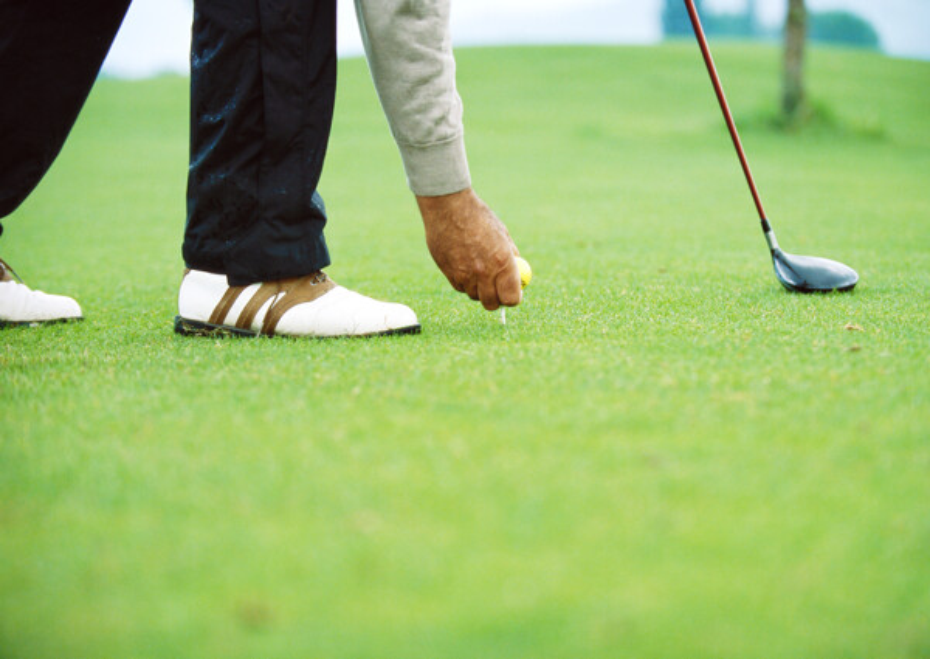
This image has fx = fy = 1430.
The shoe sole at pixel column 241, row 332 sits 5.7 feet from the camera.
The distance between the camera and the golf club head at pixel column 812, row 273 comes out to 6.5 feet.
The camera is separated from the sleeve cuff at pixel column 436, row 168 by 5.4 feet.
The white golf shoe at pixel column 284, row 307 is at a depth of 5.7 feet.
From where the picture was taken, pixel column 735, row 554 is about 3.6 feet away.
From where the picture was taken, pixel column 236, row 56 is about 5.5 feet away.
